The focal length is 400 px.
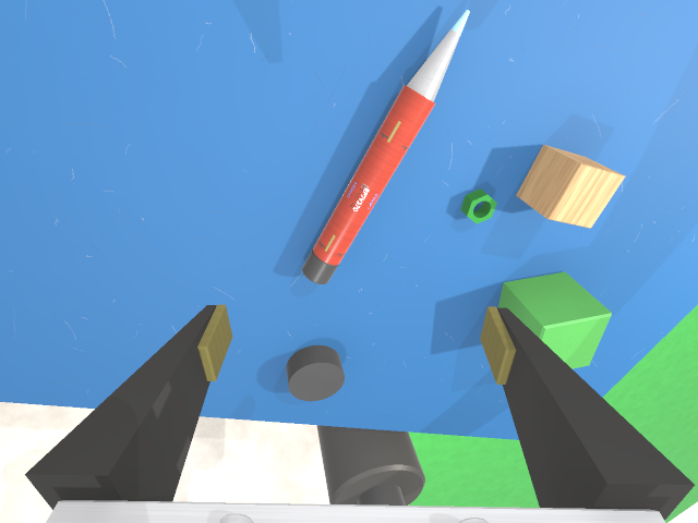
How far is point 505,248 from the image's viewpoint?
258 mm

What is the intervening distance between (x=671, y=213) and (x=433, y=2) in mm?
222

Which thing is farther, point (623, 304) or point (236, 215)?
point (623, 304)

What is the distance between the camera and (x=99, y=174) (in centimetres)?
18.1

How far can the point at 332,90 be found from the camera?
18.3 centimetres

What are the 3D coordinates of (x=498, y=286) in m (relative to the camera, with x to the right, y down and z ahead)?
(0.103, 0.017, 0.275)

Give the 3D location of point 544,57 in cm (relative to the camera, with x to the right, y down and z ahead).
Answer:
(9.5, -9.9, 19.5)

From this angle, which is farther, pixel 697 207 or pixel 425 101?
pixel 697 207

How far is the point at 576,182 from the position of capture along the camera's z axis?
20.2 centimetres

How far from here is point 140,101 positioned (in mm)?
169

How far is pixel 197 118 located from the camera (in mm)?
177

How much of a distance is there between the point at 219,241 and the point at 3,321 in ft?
0.398

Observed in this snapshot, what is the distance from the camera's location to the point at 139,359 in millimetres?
244

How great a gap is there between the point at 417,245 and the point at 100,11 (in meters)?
0.183

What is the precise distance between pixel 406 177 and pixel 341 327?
108 mm

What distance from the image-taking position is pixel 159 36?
15.8 cm
